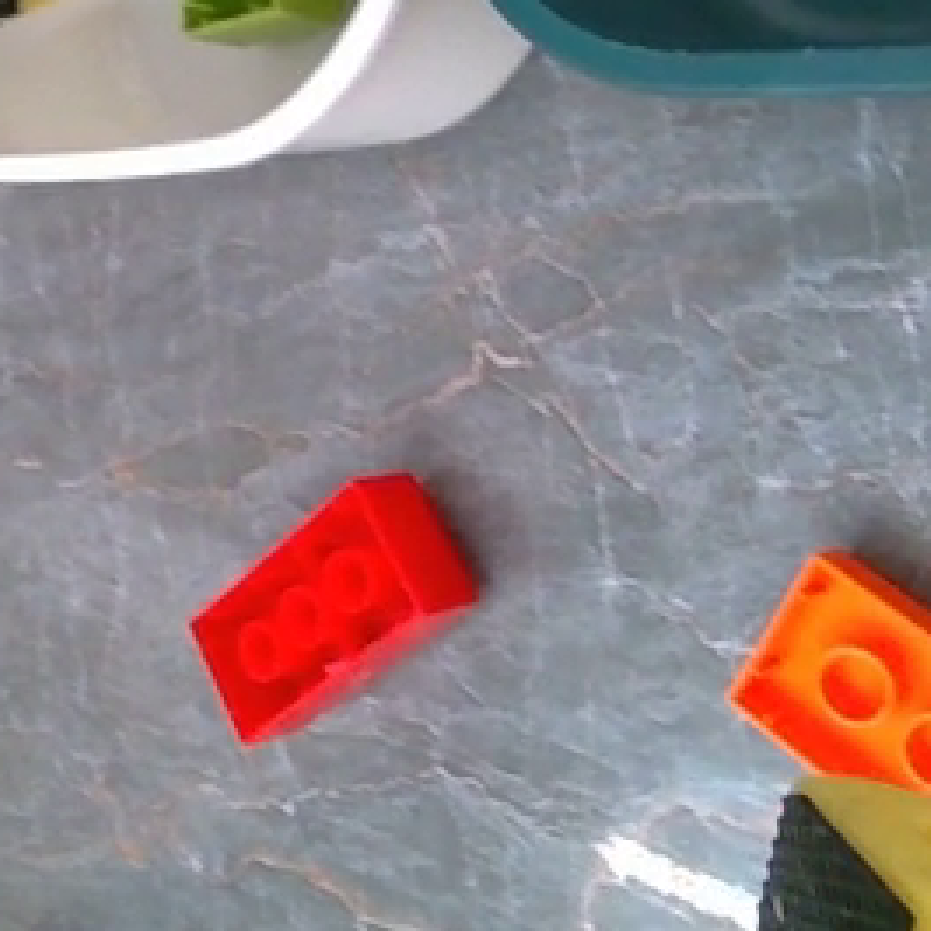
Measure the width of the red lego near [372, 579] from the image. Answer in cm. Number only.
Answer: 3.3
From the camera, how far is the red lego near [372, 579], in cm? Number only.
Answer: 27.8
